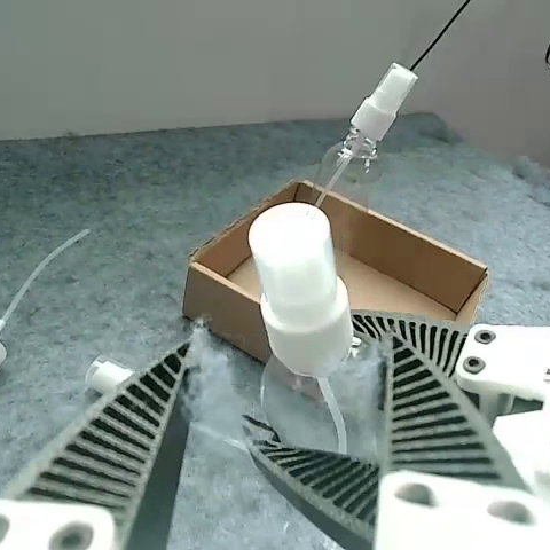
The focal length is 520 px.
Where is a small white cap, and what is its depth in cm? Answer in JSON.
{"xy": [375, 115], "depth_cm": 31.4}
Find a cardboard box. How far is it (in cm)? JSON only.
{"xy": [398, 269], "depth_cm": 39.5}
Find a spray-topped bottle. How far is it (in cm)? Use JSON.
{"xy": [350, 166], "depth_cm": 33.6}
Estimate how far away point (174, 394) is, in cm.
11.0
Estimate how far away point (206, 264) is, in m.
0.324
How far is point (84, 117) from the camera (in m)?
0.469
